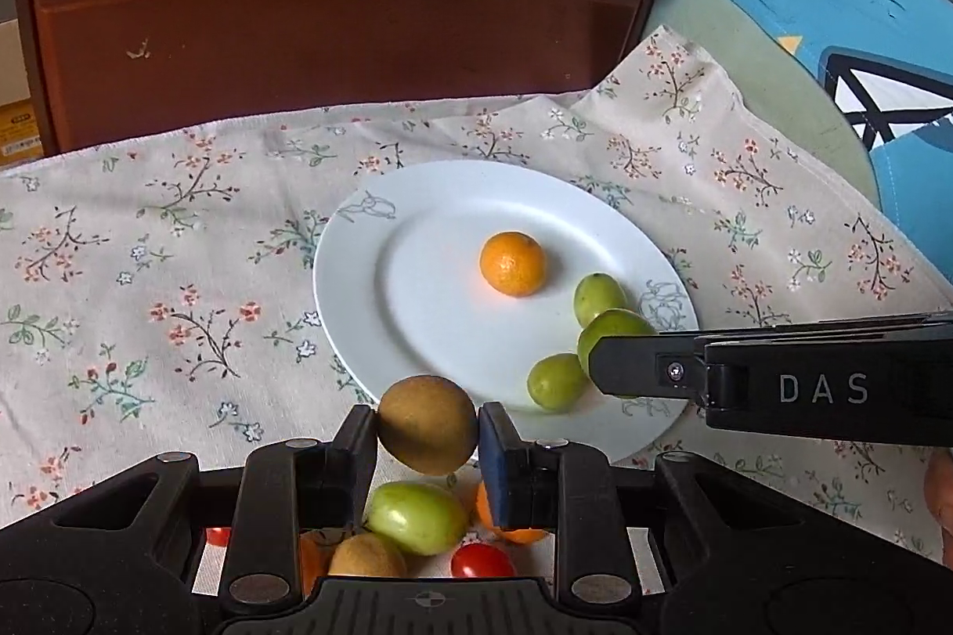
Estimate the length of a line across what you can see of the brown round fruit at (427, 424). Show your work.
True size: about 2.6 cm
Endpoints: (427, 375), (427, 474)
Size in the image = 474 - 375 = 99 px
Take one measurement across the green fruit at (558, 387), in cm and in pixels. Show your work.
True size: about 2.4 cm
Endpoints: (545, 358), (568, 409)
Size in the image = sqrt((568 - 545)^2 + (409 - 358)^2) = 56 px
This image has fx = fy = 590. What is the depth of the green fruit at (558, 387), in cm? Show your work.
Distance from the camera = focal length * true size / size in the image = 590 * 2.4 / 56 = 25.3 cm
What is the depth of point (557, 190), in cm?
35.6
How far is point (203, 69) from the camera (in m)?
0.321
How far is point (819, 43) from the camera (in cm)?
30.0
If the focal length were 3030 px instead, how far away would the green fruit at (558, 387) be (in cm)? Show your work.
Distance from the camera = focal length * true size / size in the image = 3030 * 2.4 / 56 = 129.9 cm
